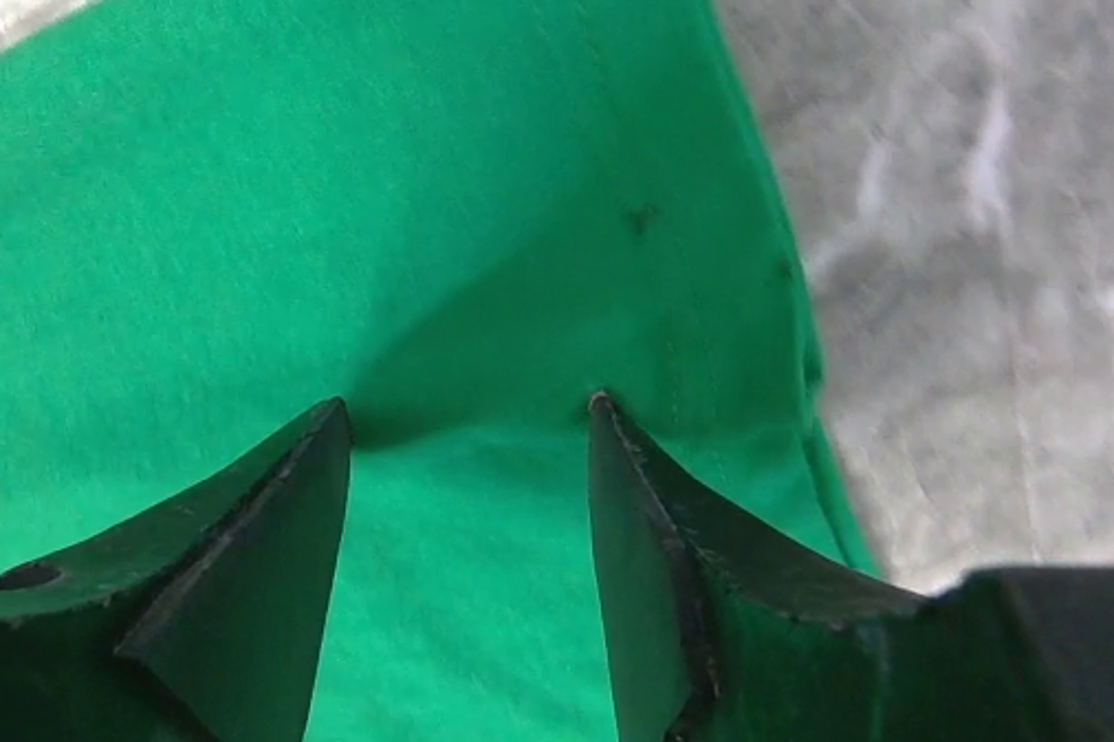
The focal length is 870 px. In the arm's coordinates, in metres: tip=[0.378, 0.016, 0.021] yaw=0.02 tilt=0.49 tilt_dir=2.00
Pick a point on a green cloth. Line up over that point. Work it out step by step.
Green cloth: pixel (412, 155)
Spot straight below the gripper: (473, 404)
Gap right in the picture ~ -0.009 m
Gap up in the picture ~ 0.044 m
Picture right, in the arm's axes = (cos(yaw), sin(yaw)) = (cos(0.02), sin(0.02)) = (1.000, 0.020)
Picture up, in the arm's axes = (-sin(yaw), cos(yaw)) = (-0.020, 1.000)
Move = gap right * picture right + gap up * picture up = -0.009 * (1.000, 0.020) + 0.044 * (-0.020, 1.000) = (-0.010, 0.044) m
Target = tip + move = (0.378, 0.016) + (-0.010, 0.044) = (0.368, 0.060) m
Length of the move = sqrt((-0.010)**2 + 0.044**2) = 0.045 m
Lined up before the move (within 0.02 m)? 0.045 >= 0.02, so no
